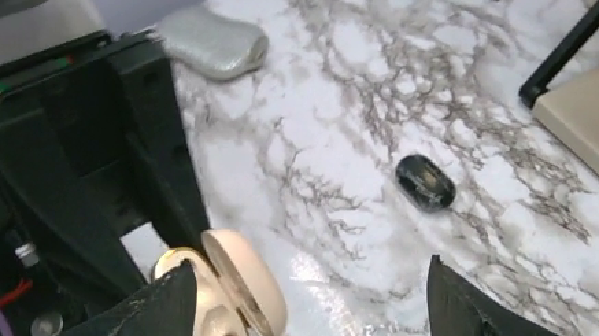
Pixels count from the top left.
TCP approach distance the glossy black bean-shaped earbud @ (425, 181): 10.6 inches.
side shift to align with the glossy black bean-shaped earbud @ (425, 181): Right by 3.8 inches.
